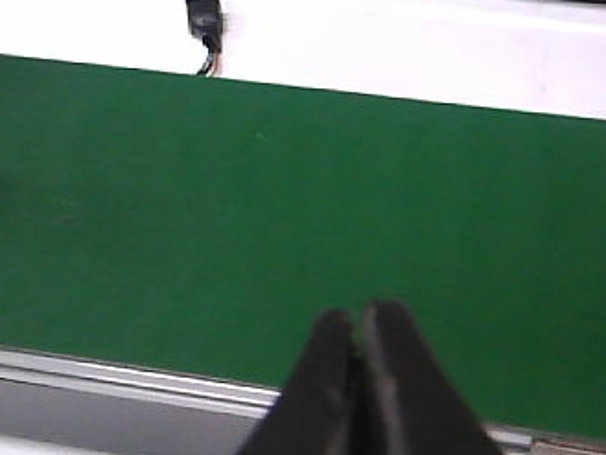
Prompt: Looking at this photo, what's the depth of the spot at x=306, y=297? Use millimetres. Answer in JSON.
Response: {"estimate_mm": 336}

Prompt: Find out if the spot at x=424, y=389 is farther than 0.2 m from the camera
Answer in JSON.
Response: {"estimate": false}

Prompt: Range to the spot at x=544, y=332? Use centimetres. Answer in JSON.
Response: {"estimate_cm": 31.9}

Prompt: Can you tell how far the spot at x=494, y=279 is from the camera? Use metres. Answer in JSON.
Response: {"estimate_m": 0.335}

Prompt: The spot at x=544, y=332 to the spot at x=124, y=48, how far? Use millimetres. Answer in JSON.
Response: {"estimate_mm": 324}

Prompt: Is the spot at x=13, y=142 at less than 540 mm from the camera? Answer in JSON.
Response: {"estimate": true}

